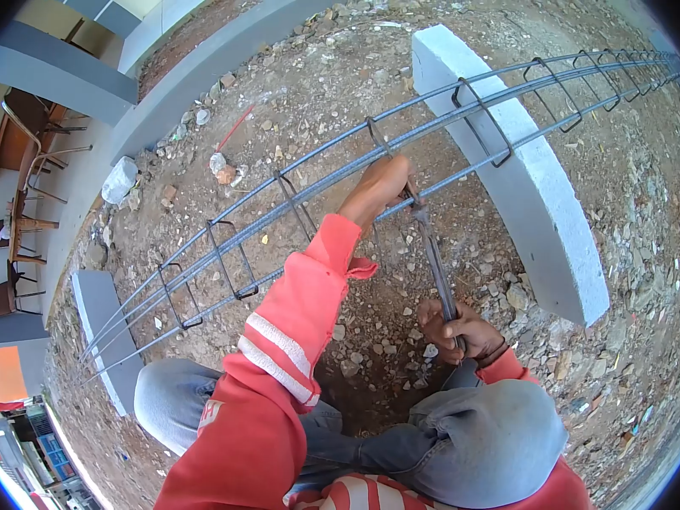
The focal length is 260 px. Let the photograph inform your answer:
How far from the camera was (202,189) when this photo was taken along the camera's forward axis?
27.96 inches

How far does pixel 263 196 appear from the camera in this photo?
656mm

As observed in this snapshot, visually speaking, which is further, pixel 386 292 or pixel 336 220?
pixel 386 292

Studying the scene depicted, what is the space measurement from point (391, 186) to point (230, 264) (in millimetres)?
528

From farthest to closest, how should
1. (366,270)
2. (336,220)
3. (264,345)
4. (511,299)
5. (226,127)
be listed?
(226,127), (511,299), (366,270), (336,220), (264,345)

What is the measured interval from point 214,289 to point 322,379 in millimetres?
402

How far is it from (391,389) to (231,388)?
441 millimetres

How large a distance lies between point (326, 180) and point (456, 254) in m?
0.330

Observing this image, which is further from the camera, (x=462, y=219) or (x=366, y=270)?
(x=462, y=219)

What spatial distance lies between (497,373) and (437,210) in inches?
13.82

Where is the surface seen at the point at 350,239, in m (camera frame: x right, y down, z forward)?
(0.012, -0.018, 0.302)

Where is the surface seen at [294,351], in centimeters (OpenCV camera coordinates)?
(-4.6, 9.9, 25.0)

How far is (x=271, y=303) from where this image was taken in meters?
0.269

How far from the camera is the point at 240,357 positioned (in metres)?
0.239

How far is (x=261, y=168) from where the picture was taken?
65.4 cm

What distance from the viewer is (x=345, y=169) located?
0.353 m

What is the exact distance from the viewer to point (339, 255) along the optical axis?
0.977 feet

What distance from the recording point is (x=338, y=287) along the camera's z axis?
0.294m

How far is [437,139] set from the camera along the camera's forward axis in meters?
0.522

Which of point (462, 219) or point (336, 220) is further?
point (462, 219)

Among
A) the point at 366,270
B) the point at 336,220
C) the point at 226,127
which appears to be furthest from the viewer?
the point at 226,127

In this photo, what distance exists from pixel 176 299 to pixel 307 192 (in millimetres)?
643

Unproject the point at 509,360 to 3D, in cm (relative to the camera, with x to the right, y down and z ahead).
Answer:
(26.9, 16.5, 32.3)
